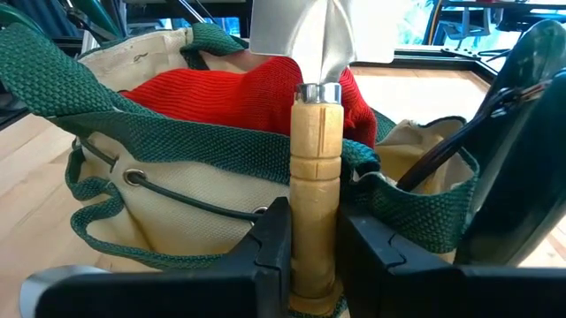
The width of the wooden handle located at 317,118 is 1.5cm.
